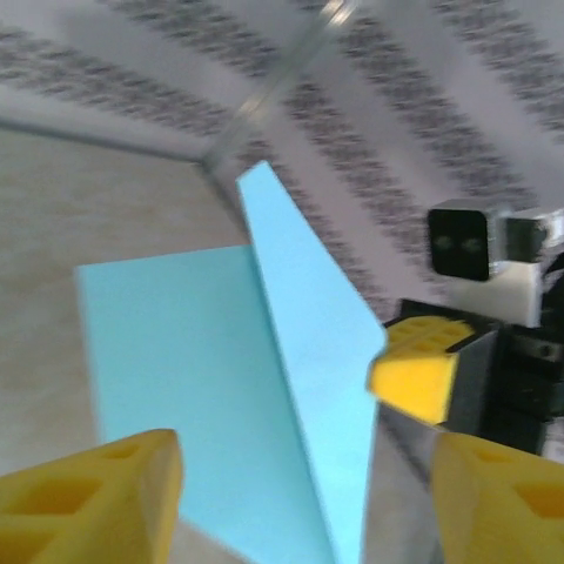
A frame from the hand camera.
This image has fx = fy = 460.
the narrow turquoise-blue paper plane left-right relation to gripper: left
